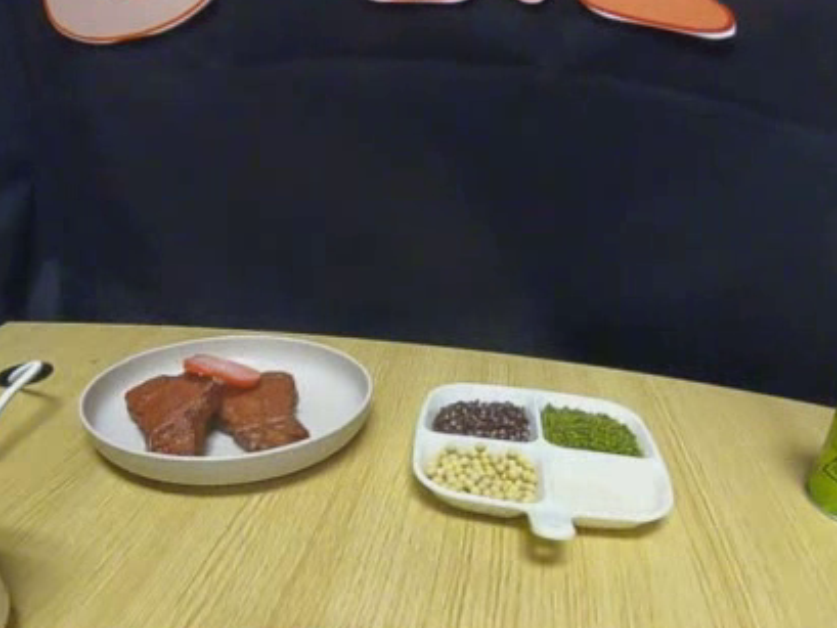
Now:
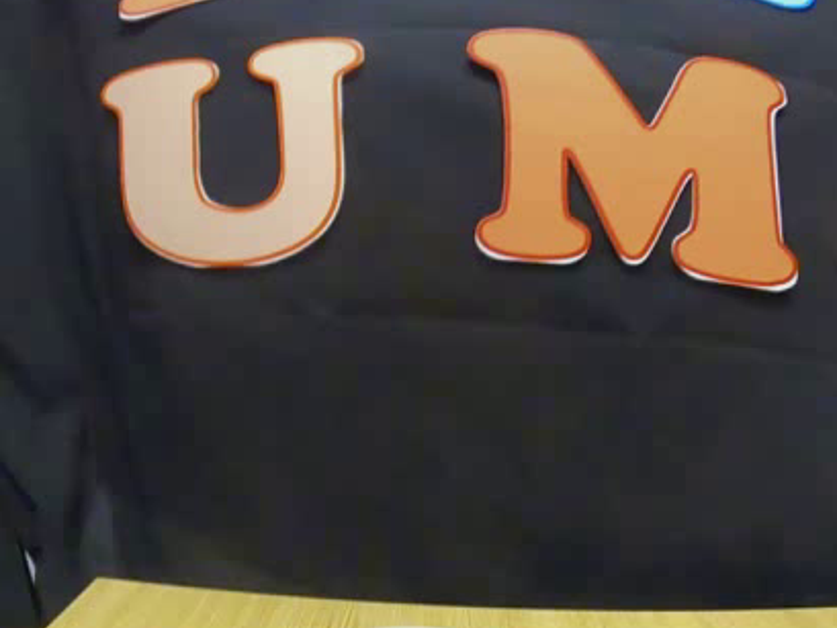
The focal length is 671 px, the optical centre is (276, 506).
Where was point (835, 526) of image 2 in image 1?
[826, 306]
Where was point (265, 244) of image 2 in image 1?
[160, 15]
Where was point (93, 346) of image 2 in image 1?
[30, 130]
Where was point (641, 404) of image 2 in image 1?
[558, 140]
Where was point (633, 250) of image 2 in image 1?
out of view
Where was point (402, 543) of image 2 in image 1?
[314, 292]
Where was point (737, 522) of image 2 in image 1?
[689, 283]
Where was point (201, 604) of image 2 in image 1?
[86, 334]
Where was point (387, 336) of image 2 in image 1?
[283, 83]
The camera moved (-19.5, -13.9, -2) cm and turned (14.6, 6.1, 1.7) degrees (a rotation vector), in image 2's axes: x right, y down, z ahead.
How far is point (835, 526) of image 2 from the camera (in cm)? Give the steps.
Same point in image 1: (826, 306)
Lens distortion: too large to triangulate
Depth by eye ≈ 60.9 cm
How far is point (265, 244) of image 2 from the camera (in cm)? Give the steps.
Same point in image 1: (160, 15)
Lens distortion: too large to triangulate
Depth by eye ≈ 70.7 cm
